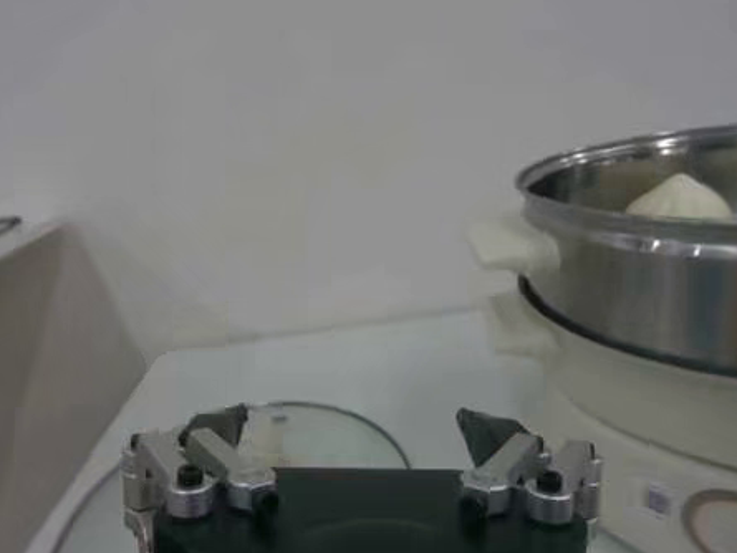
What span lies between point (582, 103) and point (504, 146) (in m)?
0.094

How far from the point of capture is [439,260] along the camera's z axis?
2.265 ft

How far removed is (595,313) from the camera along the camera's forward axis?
30.2 centimetres

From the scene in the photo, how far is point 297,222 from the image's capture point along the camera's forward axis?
26.47 inches

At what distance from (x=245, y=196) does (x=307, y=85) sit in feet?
0.491

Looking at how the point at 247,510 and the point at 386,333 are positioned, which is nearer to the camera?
the point at 247,510

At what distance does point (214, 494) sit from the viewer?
14.6cm

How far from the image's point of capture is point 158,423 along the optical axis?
1.836 feet

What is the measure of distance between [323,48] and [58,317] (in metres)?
0.495

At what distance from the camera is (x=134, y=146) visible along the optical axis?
639mm

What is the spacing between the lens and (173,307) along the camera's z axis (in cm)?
71.1

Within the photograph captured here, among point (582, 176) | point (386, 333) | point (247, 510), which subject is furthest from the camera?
point (386, 333)

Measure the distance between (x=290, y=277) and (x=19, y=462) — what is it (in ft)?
1.740

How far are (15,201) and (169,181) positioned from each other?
0.672 ft

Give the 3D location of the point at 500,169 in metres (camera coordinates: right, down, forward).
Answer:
(0.154, -0.125, 0.651)

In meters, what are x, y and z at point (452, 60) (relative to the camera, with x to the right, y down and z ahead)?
(0.092, -0.237, 0.607)

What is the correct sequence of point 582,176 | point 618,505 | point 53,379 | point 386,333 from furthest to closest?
point 53,379 → point 386,333 → point 582,176 → point 618,505

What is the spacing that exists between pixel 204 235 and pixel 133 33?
24.3 cm

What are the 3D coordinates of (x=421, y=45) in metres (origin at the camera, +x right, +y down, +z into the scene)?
(0.057, -0.252, 0.601)

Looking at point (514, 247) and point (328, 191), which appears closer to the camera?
point (514, 247)

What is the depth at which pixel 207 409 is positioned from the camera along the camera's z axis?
570mm

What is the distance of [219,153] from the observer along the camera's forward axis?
0.643 meters

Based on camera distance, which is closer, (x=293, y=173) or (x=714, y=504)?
(x=714, y=504)
